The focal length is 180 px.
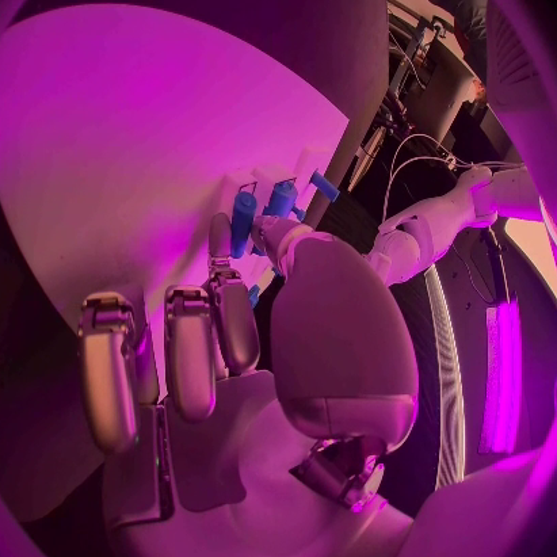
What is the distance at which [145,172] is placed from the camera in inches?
2.38

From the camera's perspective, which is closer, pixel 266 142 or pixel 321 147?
pixel 266 142

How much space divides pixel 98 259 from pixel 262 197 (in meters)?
0.11

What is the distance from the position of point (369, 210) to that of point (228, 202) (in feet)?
9.07

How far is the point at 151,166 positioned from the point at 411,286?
9.010 ft

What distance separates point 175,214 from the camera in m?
0.09

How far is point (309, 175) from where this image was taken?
0.756 ft

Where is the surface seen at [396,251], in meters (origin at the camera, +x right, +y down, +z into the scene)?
(0.235, -0.040, 0.322)

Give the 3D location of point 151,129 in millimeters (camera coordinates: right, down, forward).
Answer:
(-50, -48, 52)

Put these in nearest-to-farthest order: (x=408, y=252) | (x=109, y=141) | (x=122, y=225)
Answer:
(x=109, y=141)
(x=122, y=225)
(x=408, y=252)

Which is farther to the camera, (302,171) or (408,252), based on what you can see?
(408,252)

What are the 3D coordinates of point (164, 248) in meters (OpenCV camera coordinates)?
(-0.069, -0.014, 0.096)

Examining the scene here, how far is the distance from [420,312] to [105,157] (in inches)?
105.65

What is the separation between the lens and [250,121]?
9.7cm

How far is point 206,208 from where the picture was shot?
110 mm

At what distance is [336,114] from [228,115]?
202 millimetres

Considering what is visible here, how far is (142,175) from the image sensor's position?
0.197 feet

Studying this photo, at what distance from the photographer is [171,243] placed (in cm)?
10.0

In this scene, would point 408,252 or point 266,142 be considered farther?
point 408,252

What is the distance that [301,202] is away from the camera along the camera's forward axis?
0.918ft

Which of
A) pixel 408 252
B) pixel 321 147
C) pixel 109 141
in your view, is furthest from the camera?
pixel 408 252

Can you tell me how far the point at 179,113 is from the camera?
0.06m

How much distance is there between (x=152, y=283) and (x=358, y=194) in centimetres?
274.5
